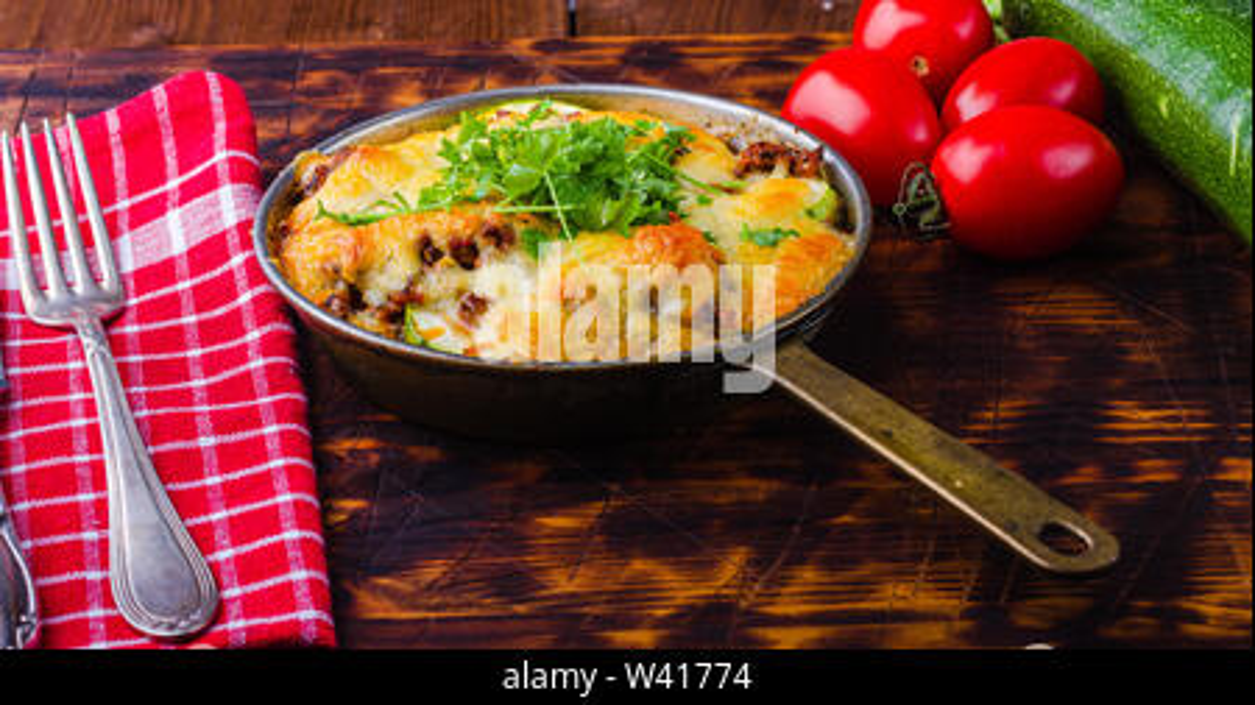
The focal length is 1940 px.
How wide is the fork handle at x=143, y=516, so I know how far to open the claw?

0.019 metres or so.

Next: overall length of the melted cheese topping at x=548, y=293.

It's about 0.174 metres long.

